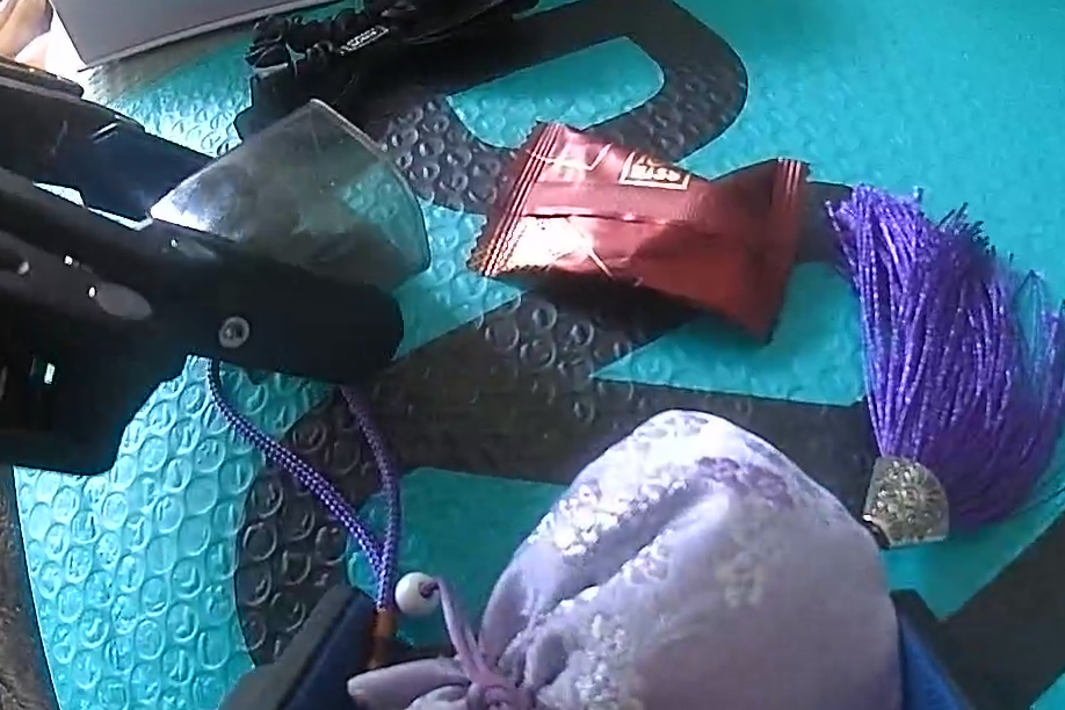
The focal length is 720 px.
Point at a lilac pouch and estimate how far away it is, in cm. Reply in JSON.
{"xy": [674, 672], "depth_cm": 8.4}
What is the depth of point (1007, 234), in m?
0.160
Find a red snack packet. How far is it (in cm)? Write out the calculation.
Position in the image: (584, 205)
Endpoints: (502, 186), (794, 253)
Size in the image = √((794 - 502)² + (253 - 186)²) = 300 px
Actual size ≈ 6.8 cm
Depth = focal length × actual size / size in the image = 720 × 6.8 / 300 = 16.3 cm
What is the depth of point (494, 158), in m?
0.171
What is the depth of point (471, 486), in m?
0.132
